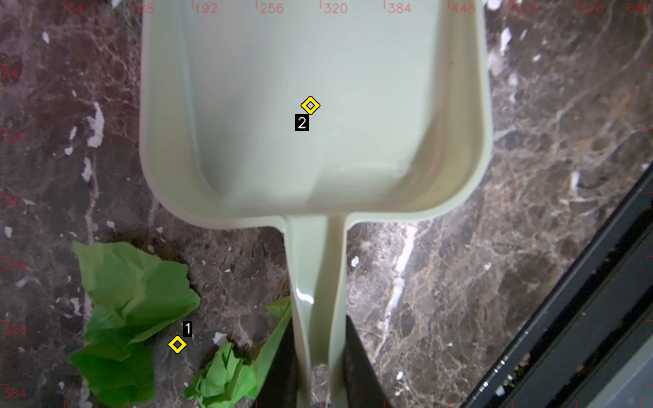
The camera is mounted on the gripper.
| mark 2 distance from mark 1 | 0.15 m |
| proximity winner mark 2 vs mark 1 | mark 2 |
